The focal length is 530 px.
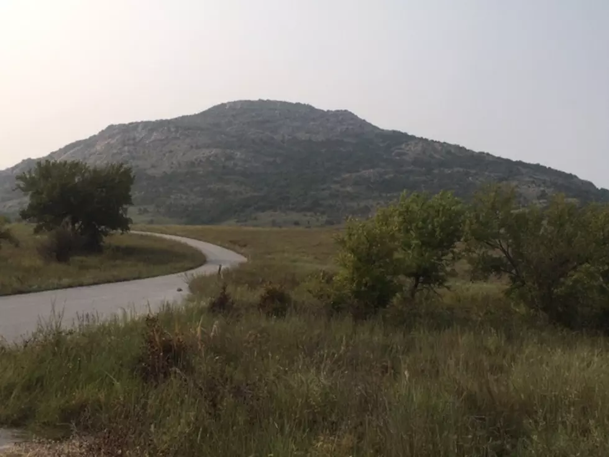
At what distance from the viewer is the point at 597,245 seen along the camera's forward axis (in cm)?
1616

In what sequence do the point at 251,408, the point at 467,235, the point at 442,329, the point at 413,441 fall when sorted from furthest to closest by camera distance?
the point at 467,235, the point at 442,329, the point at 251,408, the point at 413,441

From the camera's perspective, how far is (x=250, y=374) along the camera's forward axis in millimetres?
6457

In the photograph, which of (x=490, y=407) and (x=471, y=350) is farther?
(x=471, y=350)

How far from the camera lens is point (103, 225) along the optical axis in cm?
3612

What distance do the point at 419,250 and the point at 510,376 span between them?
432 inches

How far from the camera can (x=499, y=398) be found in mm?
5410

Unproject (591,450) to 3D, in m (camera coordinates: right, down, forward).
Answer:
(2.17, 1.68, 4.02)

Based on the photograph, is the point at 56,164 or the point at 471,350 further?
the point at 56,164

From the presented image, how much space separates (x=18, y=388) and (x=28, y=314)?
28.3 ft

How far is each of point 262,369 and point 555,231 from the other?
43.1ft

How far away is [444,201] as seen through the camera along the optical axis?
17797mm

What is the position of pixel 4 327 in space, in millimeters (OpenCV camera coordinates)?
(-6592, 2181, 11641)

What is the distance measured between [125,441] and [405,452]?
215 cm

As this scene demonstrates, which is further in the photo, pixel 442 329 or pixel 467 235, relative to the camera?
pixel 467 235

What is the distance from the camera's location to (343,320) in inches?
499

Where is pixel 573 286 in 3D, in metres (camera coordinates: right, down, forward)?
(7.90, 1.70, 15.59)

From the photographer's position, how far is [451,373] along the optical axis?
6242 millimetres

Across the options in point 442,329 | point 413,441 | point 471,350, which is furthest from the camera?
point 442,329

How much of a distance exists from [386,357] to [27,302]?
1192 cm

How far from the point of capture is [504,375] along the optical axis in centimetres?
662

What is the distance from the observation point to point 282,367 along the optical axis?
6574mm

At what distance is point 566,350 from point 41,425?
26.0 ft
